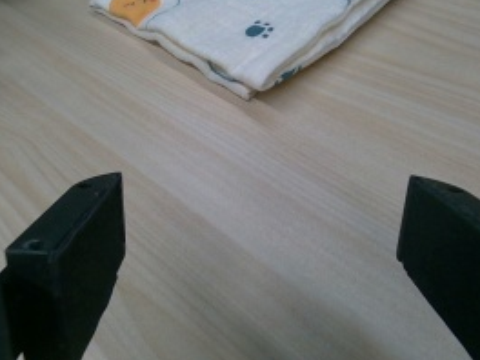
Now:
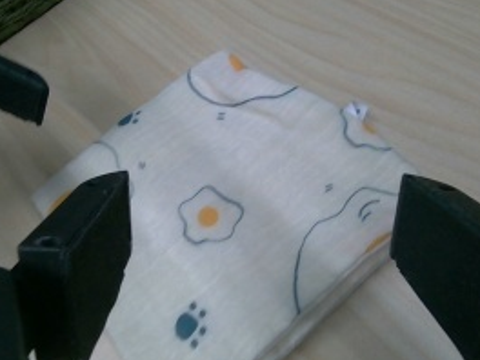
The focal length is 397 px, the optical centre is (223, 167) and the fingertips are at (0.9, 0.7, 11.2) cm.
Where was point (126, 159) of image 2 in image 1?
out of view
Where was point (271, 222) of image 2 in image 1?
out of view
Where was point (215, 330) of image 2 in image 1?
[280, 27]
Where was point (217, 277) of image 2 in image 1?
[273, 7]
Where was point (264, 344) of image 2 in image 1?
[324, 21]
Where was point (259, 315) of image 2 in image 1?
[315, 12]
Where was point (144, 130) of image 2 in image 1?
out of view
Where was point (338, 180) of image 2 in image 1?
out of view
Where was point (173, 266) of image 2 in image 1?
[234, 8]
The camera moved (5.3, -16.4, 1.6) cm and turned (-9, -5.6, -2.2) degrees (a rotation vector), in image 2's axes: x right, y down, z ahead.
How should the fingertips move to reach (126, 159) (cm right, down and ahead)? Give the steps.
Match in image 1: out of view, so can't triangulate
Depth by eye ≈ 21.5 cm
Right of the camera = (x − centre x) × depth ÷ focal length = (126 − 223) × 21.5 ÷ 397 = -5.3 cm
Down from the camera = (y − centre y) × depth ÷ focal length = (159 − 167) × 21.5 ÷ 397 = -0.4 cm
Offset = (right, down, depth) − fingertips = (-5.3, -0.4, 21.5) − (0.9, 0.7, 11.2) = (-6.2, -1.1, 10.3) cm
Is that point where the fingertips would close? no
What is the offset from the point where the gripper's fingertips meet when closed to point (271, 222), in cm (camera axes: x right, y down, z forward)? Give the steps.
Match in image 1: out of view, so can't triangulate
Depth by eye ≈ 18.0 cm
Right of the camera = (x − centre x) × depth ÷ focal length = (271 − 223) × 18.0 ÷ 397 = 2.2 cm
Down from the camera = (y − centre y) × depth ÷ focal length = (222 − 167) × 18.0 ÷ 397 = 2.5 cm
Offset = (right, down, depth) − fingertips = (2.2, 2.5, 18.0) − (0.9, 0.7, 11.2) = (1.3, 1.8, 6.8) cm
Is that point where the fingertips would close? no
